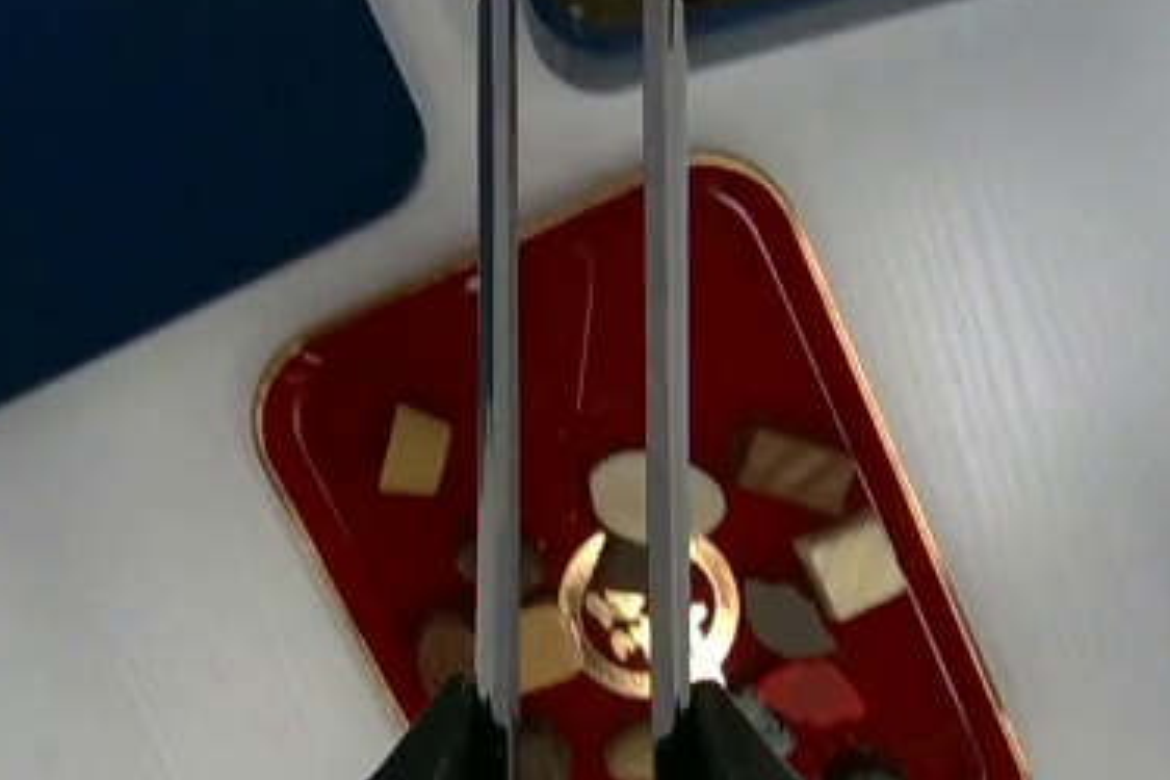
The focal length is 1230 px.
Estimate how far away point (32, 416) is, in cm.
36.5
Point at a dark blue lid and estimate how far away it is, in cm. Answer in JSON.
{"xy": [29, 76], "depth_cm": 34.8}
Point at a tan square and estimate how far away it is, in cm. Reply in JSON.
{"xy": [853, 572], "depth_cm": 36.7}
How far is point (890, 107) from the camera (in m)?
0.36
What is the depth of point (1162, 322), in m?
0.38
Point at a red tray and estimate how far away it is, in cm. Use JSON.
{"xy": [772, 354], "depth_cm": 37.0}
